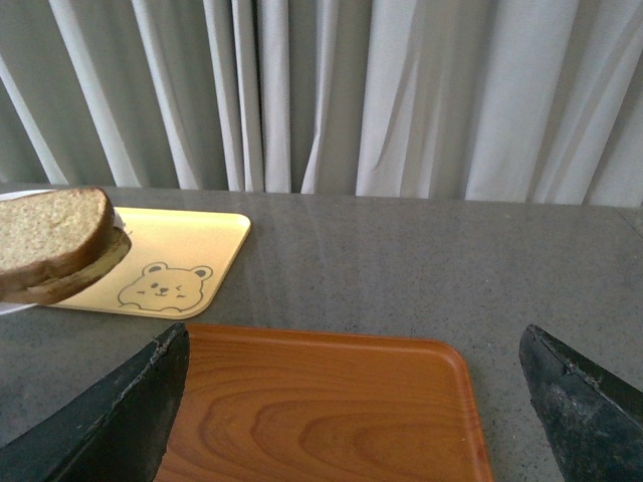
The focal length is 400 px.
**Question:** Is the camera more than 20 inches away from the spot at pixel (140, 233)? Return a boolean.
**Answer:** true

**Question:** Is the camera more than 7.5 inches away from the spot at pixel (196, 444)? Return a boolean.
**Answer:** true

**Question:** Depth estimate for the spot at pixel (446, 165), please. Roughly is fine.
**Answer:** about 26 inches

